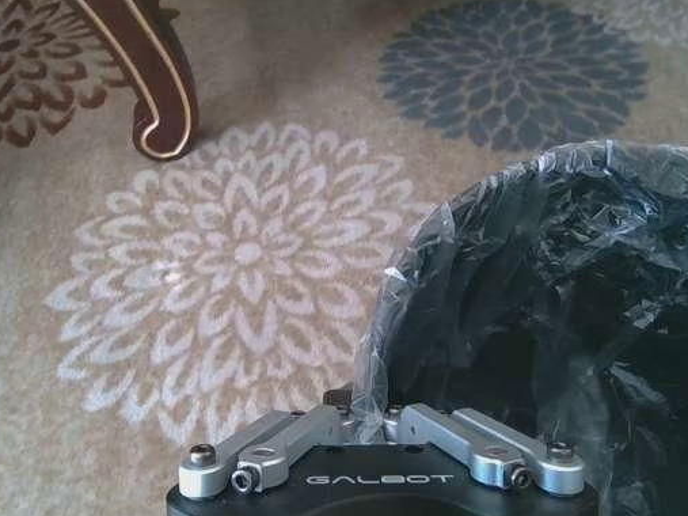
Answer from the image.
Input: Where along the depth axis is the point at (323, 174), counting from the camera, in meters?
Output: 0.675 m from the camera.
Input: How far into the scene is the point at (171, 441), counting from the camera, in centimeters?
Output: Roughly 47.9 cm from the viewpoint.
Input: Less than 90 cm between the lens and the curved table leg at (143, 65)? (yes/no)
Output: Yes.
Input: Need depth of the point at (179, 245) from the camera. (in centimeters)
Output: I'd estimate 62.2 cm.
